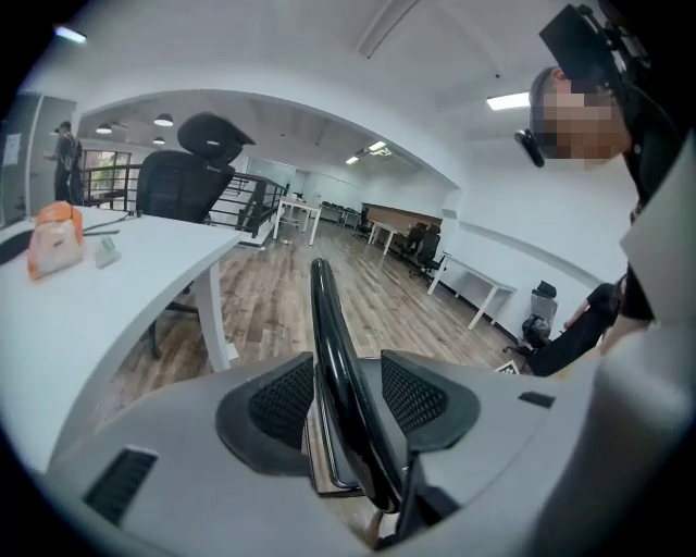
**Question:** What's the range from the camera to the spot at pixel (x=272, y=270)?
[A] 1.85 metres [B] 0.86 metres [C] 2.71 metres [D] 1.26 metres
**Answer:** A

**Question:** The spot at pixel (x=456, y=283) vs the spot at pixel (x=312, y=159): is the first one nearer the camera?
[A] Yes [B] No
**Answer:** A

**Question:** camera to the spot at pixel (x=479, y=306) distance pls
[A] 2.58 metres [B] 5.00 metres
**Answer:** A

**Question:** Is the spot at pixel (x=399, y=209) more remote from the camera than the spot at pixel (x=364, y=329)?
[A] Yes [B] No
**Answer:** A

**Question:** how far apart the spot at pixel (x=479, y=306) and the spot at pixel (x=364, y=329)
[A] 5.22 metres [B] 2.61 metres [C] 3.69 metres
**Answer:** B

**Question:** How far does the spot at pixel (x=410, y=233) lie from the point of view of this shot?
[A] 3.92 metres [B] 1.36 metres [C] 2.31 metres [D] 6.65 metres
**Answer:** A

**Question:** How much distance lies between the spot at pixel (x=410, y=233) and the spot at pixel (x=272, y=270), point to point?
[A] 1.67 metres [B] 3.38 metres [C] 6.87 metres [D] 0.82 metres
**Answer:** B

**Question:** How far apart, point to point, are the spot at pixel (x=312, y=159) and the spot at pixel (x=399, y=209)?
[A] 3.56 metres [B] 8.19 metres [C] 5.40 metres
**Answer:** A

